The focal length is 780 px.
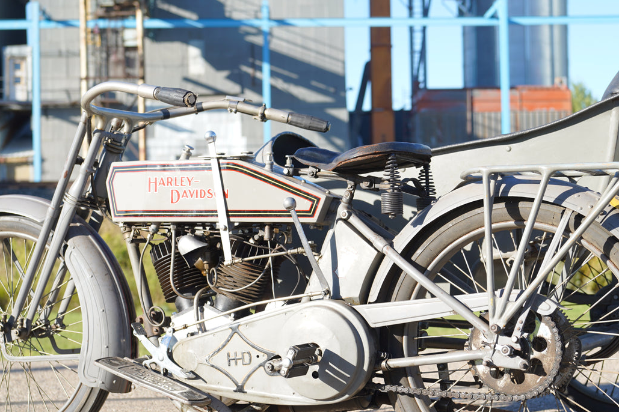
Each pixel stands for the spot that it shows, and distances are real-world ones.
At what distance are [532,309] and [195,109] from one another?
1.44 meters

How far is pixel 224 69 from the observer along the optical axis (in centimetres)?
2607

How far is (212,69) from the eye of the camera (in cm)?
2608

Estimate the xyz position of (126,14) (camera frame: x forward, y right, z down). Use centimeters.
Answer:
(2474, -568, -595)

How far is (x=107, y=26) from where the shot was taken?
2462 cm

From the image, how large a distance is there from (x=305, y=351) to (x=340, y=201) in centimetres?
60

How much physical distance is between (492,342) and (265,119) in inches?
47.8

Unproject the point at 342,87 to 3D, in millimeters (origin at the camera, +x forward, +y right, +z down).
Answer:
(25869, 1096, -3907)

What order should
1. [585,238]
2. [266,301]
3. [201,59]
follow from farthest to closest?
[201,59] > [266,301] > [585,238]

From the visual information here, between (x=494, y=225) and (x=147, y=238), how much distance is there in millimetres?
1453

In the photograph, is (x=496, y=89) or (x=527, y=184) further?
(x=496, y=89)

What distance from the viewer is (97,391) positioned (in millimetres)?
3136

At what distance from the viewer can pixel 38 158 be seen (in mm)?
19629

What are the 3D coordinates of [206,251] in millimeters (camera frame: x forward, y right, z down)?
(3090, -406, 182)

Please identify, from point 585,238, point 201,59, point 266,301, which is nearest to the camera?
point 585,238

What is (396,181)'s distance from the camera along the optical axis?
280cm

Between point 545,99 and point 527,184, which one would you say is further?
point 545,99

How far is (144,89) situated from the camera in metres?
2.99

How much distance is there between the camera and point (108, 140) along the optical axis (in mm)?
3405

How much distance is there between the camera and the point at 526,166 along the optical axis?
250 cm

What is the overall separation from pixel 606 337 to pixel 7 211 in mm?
2542

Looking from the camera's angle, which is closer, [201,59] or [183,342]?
[183,342]

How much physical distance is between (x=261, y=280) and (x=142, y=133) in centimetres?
2148
